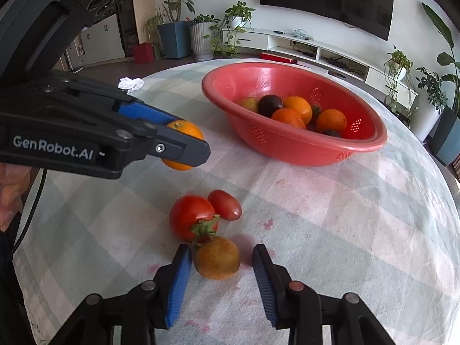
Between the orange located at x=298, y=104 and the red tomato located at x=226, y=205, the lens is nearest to the red tomato.
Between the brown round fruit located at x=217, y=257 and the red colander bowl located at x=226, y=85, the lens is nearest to the brown round fruit.
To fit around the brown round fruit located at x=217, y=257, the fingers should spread 2.8 centimetres.
